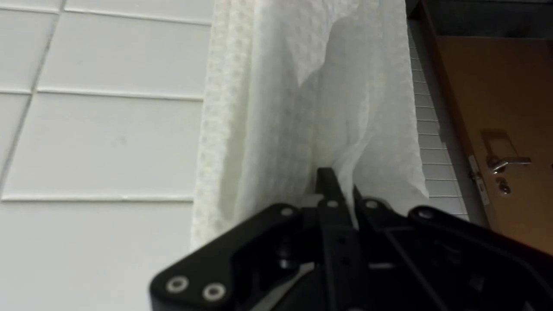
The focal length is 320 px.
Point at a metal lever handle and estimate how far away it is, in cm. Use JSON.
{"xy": [496, 165], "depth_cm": 131.8}
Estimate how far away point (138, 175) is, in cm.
20.9
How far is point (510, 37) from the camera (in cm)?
173.0
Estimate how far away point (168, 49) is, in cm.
25.0
